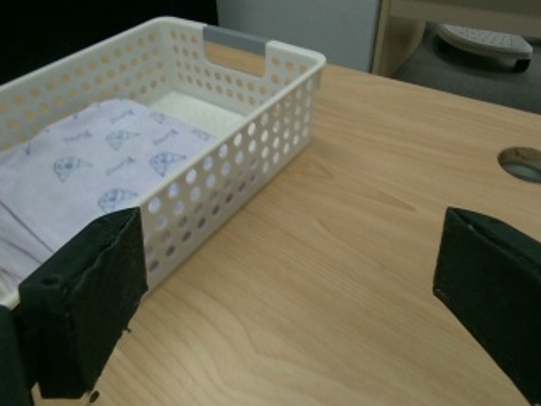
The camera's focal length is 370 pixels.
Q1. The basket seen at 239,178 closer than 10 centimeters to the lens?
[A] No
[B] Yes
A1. [A]

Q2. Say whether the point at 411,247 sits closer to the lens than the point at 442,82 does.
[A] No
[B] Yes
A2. [B]

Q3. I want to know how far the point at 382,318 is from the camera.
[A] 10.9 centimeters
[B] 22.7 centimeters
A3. [B]

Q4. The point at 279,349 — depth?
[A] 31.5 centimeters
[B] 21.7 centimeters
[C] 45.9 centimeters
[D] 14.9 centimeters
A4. [B]

